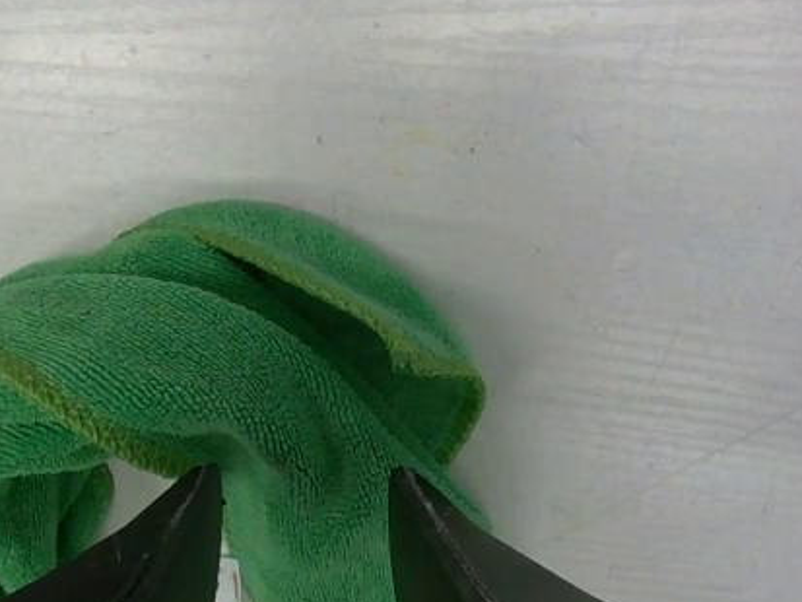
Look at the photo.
TCP lateral offset to the towel seen at column 162, row 352 (cm; count right as positive): -3
viewer distance to the towel seen at column 162, row 352 (cm): 15
